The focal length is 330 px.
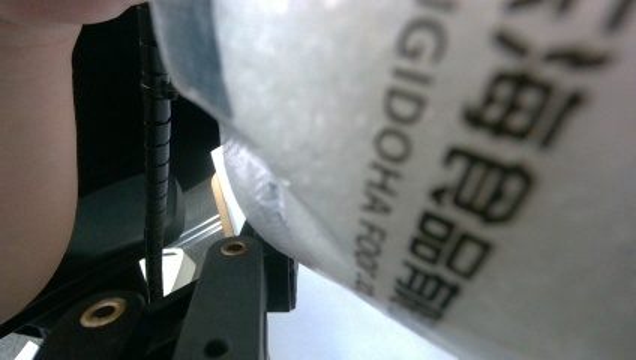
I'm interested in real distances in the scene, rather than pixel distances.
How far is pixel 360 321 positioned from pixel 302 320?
0.04 metres

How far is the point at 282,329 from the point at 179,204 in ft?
0.41

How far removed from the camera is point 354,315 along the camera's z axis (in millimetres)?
209

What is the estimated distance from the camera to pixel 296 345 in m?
0.21

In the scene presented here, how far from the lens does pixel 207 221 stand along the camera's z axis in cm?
131.9

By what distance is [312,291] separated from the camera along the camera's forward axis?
0.23 m

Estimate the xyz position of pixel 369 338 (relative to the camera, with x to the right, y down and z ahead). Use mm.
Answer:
(32, 96, 197)

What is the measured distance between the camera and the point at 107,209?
26.2cm

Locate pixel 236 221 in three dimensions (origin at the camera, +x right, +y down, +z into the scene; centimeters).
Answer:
(-7.6, 3.9, 30.4)

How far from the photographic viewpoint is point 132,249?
0.24 meters

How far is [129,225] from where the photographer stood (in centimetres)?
24.3

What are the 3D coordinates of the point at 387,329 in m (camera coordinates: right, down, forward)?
(0.043, 0.091, 0.197)

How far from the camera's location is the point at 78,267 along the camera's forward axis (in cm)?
22.8

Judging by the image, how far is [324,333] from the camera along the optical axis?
0.21m
